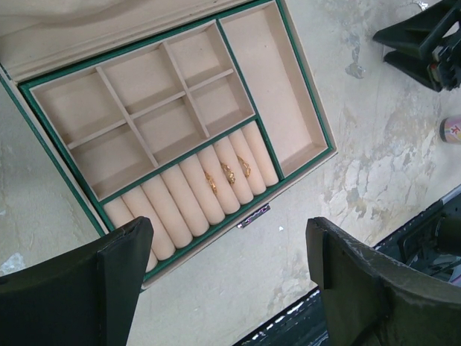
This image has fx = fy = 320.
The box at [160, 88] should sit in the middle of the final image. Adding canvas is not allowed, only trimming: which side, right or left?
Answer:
Right
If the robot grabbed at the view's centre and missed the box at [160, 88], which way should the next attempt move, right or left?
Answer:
Left
